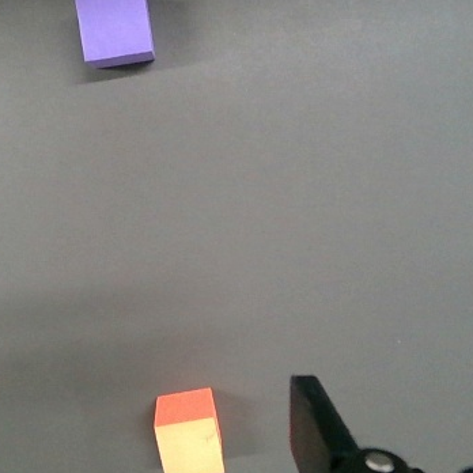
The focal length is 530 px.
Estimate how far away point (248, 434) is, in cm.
57.9
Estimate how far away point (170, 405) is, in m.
0.552
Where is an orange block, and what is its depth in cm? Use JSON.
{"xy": [185, 423], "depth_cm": 51.6}
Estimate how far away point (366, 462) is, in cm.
10.3
